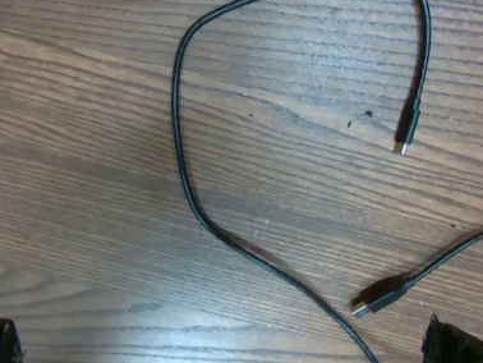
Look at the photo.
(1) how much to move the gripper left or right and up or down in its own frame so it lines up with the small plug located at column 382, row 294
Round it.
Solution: Right by 11 centimeters, down by 12 centimeters.
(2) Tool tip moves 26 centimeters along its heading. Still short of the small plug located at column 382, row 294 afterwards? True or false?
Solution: False.
